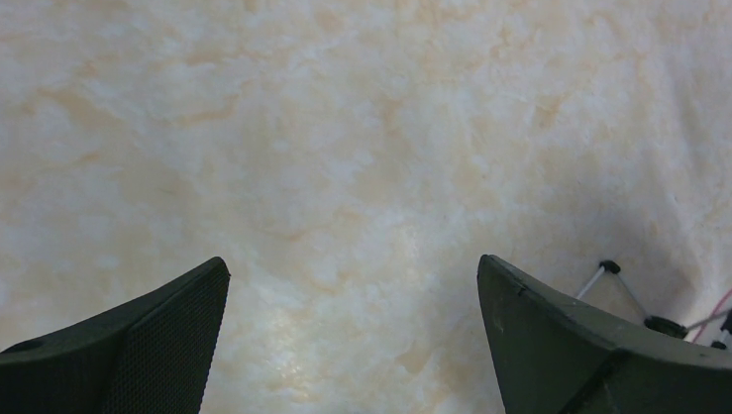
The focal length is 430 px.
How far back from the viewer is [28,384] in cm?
5.6

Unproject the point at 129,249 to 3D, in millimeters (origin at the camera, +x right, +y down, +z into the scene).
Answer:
(-197, 35, 348)

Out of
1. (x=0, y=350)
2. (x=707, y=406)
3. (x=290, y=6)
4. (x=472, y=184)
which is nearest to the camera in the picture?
(x=707, y=406)

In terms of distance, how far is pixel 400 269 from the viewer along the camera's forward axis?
42.6 cm

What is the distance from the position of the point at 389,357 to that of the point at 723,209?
0.507 meters

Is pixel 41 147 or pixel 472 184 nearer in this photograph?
pixel 41 147

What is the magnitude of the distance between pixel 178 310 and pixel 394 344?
1.121 feet

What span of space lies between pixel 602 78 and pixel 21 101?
600 mm

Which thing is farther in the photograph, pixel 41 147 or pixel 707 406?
pixel 41 147

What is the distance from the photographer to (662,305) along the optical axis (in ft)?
1.761

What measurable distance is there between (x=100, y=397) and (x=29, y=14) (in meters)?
0.394

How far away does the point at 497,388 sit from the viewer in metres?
0.453

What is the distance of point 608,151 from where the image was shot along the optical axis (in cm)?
52.3

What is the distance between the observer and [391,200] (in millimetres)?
427

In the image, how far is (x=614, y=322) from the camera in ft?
0.292

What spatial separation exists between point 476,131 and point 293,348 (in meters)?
0.290

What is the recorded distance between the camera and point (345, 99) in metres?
0.418

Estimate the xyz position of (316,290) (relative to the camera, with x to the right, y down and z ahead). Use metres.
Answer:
(-0.046, 0.078, 0.397)

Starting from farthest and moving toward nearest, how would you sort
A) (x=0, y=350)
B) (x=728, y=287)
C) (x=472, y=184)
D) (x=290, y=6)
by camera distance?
(x=728, y=287) > (x=472, y=184) > (x=290, y=6) > (x=0, y=350)

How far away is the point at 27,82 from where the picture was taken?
331 millimetres

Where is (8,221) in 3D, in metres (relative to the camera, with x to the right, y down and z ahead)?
(-0.278, 0.011, 0.321)

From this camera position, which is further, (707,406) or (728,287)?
(728,287)

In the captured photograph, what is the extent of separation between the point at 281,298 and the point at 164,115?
190 mm
